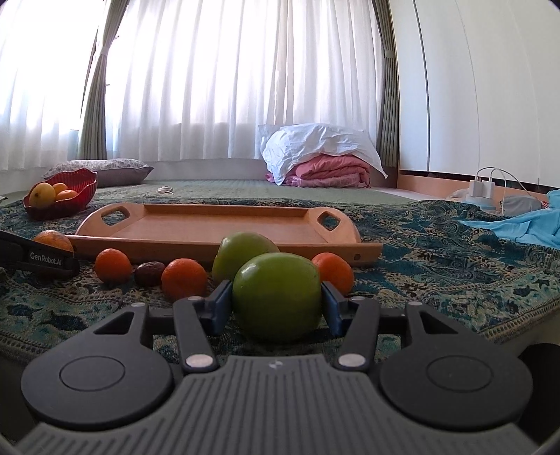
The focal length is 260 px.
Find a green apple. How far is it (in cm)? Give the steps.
Location: (276, 296)
Edge pixels: (232, 296), (321, 296)
Apparent size = 321 - 232 = 89 px
Actual size ~ 4.1 cm
Depth = focal length * actual size / apparent size = 260 * 4.1 / 89 = 12.0 cm
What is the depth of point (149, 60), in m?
1.481
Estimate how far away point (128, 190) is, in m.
1.033
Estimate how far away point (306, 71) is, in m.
1.670
